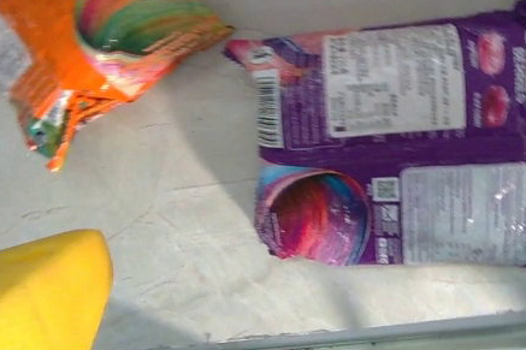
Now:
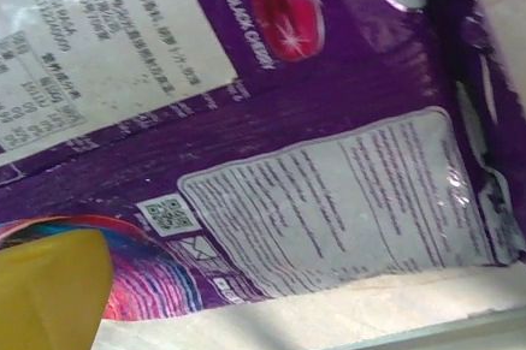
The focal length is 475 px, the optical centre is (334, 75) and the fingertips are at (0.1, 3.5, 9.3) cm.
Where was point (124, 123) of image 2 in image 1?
[404, 133]
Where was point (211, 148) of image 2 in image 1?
[430, 157]
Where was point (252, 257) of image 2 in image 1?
[414, 225]
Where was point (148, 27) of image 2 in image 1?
[440, 95]
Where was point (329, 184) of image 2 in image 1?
[473, 190]
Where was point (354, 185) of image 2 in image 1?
[485, 194]
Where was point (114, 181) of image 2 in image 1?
[376, 161]
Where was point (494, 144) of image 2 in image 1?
out of view
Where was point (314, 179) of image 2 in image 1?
[468, 186]
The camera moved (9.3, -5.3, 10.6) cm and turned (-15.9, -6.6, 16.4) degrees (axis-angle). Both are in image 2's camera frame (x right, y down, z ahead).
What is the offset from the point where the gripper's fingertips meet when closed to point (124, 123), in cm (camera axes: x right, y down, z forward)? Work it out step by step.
Match in image 1: (404, 133)
Lens distortion: small
Corrected for the turn = (404, 133) rotated by (15.9, 6.6, -16.4) degrees = (457, -29)
Shift in x = 457 - 124 = 333 px
Pixels from centre = 457 - 334 = 123 px
Depth = (focal length * move right - pixels from centre * move ahead) / shift = (475 * 9.3 - 123 * 10.6) / 333 = (4417.5 - 1303.8) / 333 = 3113.7 / 333 = 9.4 cm
Right of the camera = (x - centre x) * depth / focal length = (124 - 334) * 9.4 / 475 = -4.2 cm
Down from the camera = (y - centre y) * depth / focal length = (123 - 75) * 9.4 / 475 = 0.9 cm
Offset = (right, down, depth) - fingertips = (-4.2, 0.9, 9.4) - (0.1, 3.5, 9.3) = (-4.3, -2.6, 0.1) cm
Between the fingers? no
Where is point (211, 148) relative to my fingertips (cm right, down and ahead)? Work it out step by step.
Match in image 1: (430, 157)
Lens distortion: small
Corrected for the turn = (430, 157) rotated by (15.9, 6.6, -16.4) degrees = (489, -13)
Shift in x = 489 - 211 = 278 px
Pixels from centre = 489 - 334 = 155 px
Depth = (focal length * move right - pixels from centre * move ahead) / shift = (475 * 9.3 - 155 * 10.6) / 278 = (4417.5 - 1643) / 278 = 2774.5 / 278 = 10.0 cm
Right of the camera = (x - centre x) * depth / focal length = (211 - 334) * 10.0 / 475 = -2.6 cm
Down from the camera = (y - centre y) * depth / focal length = (148 - 75) * 10.0 / 475 = 1.5 cm
Offset = (right, down, depth) - fingertips = (-2.6, 1.5, 10.0) - (0.1, 3.5, 9.3) = (-2.7, -2.0, 0.7) cm
Between the fingers? maybe
